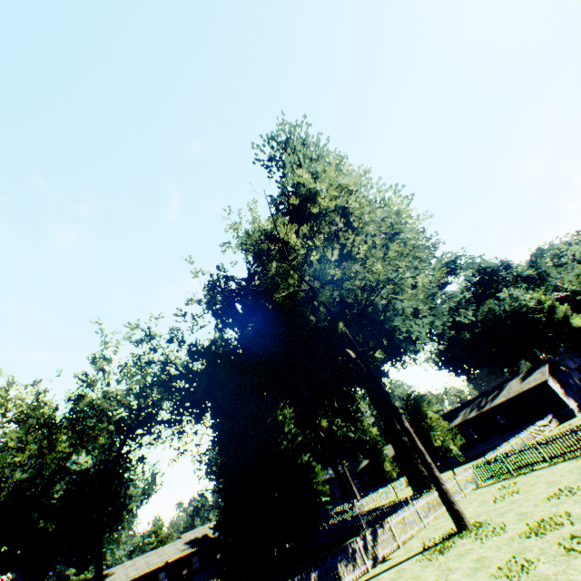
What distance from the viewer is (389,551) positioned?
49.6ft

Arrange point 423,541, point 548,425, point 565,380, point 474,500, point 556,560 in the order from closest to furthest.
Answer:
point 556,560, point 423,541, point 474,500, point 548,425, point 565,380

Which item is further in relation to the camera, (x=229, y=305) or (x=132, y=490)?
(x=132, y=490)

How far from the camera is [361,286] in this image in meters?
16.7

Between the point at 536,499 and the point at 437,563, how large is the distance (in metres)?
5.75

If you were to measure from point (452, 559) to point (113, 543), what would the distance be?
50.1 m

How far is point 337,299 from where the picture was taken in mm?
19875

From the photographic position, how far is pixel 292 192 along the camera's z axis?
30594mm

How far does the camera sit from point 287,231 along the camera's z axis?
675 inches

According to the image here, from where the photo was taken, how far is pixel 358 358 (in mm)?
17766

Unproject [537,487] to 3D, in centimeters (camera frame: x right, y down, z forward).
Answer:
(1238, 988, 1454)

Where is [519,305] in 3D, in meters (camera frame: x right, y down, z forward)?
(39.97, 2.61, 50.66)

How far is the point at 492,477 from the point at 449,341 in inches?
1424

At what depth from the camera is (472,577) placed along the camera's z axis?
29.4 feet

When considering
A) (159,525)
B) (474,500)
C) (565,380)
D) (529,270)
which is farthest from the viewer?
(159,525)

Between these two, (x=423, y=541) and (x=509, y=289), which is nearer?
(x=423, y=541)

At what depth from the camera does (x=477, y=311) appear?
53031 millimetres

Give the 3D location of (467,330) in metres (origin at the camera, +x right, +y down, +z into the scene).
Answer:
(31.64, 7.24, 52.06)

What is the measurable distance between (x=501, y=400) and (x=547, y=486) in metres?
28.6

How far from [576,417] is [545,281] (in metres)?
33.5

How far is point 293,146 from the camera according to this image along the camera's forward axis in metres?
29.0

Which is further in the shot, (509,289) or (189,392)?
(509,289)

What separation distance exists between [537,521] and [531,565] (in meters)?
3.39
